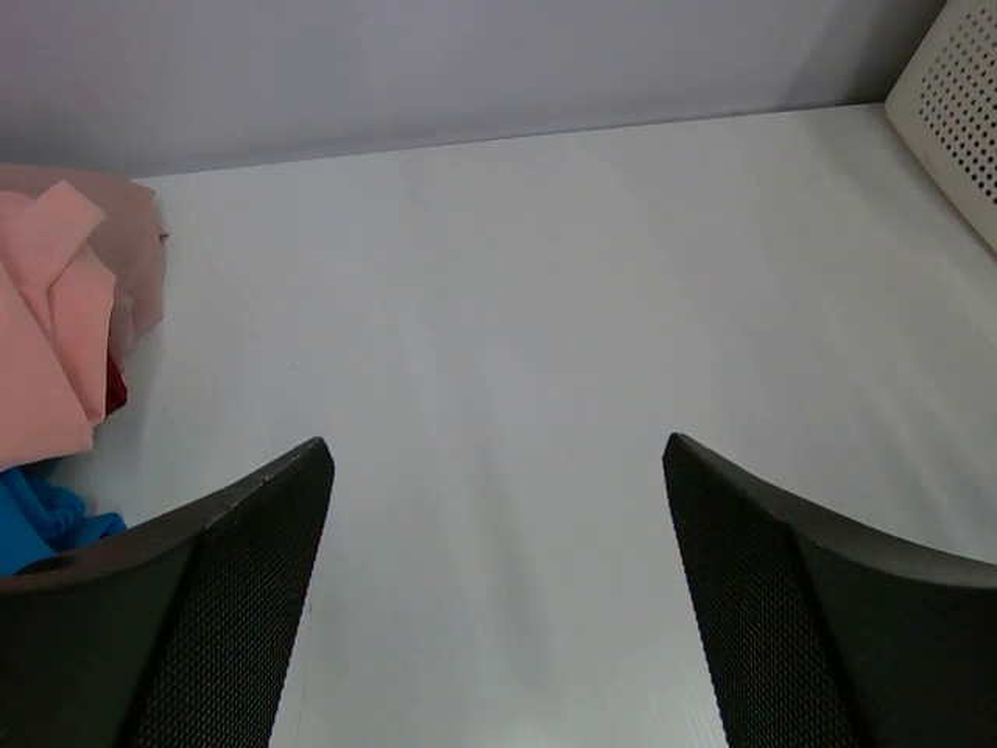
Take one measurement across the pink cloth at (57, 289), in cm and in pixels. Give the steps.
Actual size ≈ 16.1 cm
Edge pixels: (57, 184), (57, 455)
Size in pixels = 455 − 184 = 271 px
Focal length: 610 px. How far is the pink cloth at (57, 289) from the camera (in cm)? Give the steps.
Depth = focal length × actual size ÷ size in pixels = 610 × 16.1 ÷ 271 = 36.2 cm
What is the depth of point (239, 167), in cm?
55.3
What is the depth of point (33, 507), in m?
0.326
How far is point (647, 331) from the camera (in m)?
0.486
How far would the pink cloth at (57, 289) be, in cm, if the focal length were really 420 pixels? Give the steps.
Depth = focal length × actual size ÷ size in pixels = 420 × 16.1 ÷ 271 = 25.0 cm
